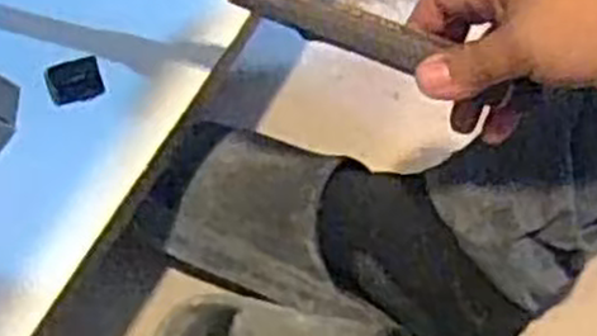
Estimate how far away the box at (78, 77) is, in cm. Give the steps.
Opposite edges: (47, 90), (102, 75)
Real span: about 3.4 cm
Apparent span = sqrt((102 - 47)^2 + (90 - 75)^2) = 57 px
Focal length: about 1000 px
Distance from the camera = focal length * real span / apparent span = 1000 * 3.4 / 57 = 59.6 cm
